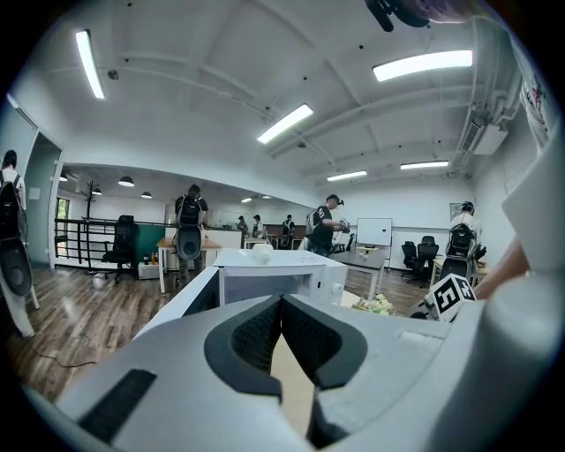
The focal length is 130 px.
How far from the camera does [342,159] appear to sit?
3849 mm

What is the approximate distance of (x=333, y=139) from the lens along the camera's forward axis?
3.05 m

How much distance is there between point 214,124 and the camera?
2755 millimetres

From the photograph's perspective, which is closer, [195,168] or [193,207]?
[193,207]

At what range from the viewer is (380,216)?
4160 mm

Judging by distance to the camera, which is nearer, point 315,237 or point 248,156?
point 315,237

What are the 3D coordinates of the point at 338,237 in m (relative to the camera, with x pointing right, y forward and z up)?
(2.431, 5.499, -0.445)

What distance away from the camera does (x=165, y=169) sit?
2185 millimetres

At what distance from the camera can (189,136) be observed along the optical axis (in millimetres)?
2419

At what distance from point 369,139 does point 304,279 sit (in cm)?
398.0

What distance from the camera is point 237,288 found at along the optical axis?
0.55m

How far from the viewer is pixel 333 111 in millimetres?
2207

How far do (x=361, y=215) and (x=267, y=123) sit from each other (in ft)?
14.60

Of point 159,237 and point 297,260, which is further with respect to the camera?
point 159,237

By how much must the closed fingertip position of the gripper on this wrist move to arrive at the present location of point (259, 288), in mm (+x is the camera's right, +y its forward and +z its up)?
(-112, 449, -217)

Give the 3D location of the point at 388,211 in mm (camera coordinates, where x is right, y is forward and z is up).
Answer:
(3758, 3956, 575)

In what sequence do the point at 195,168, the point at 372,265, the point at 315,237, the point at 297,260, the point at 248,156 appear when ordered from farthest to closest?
1. the point at 248,156
2. the point at 195,168
3. the point at 315,237
4. the point at 372,265
5. the point at 297,260

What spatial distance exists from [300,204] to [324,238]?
3339 mm

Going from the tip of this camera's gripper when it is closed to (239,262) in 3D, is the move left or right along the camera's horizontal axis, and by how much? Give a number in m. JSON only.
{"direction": "left", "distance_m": 0.142}

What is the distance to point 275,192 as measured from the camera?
4.35 metres

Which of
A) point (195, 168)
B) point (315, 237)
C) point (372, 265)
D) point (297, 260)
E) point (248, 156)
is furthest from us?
point (248, 156)

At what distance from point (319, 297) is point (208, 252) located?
2838 millimetres

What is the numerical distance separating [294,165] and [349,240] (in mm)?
3657

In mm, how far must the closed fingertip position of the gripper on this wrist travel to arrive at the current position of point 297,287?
473

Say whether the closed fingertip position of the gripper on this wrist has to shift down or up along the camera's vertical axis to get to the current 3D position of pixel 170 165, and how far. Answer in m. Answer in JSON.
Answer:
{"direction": "up", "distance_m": 1.417}

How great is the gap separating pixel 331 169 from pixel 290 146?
173.2 cm

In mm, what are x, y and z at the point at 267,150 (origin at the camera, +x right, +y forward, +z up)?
(-457, 3858, 2449)
